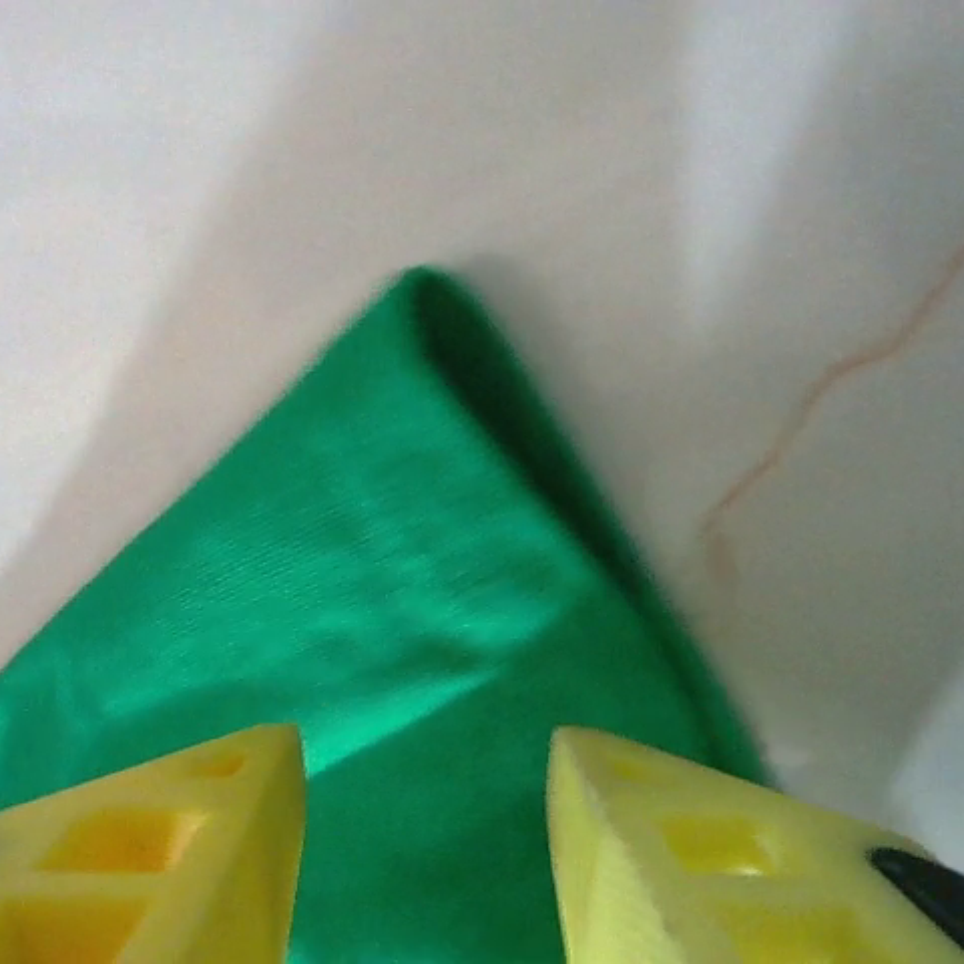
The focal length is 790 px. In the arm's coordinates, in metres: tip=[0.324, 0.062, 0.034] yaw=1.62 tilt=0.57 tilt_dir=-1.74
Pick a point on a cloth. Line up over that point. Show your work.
Cloth: pixel (402, 573)
Spot straight below the gripper: (523, 662)
Error right in the image ≈ -0.020 m
Error up in the image ≈ 0.009 m
Image right, in the arm's axes = (cos(yaw), sin(yaw)) = (cos(1.62), sin(1.62)) = (-0.049, 0.999)
Image up, in the arm's axes = (-sin(yaw), cos(yaw)) = (-0.999, -0.049)
Move = error right · image right + error up · image up = -0.020 · (-0.049, 0.999) + 0.009 · (-0.999, -0.049) = (-0.008, -0.020) m
Goal = tip + move = (0.324, 0.062) + (-0.008, -0.020) = (0.316, 0.042) m
Distance to move = √((-0.008)² + (-0.020)²) = 0.022 m
Lined up already (within 0.02 m)? 0.022 ≥ 0.02, so no
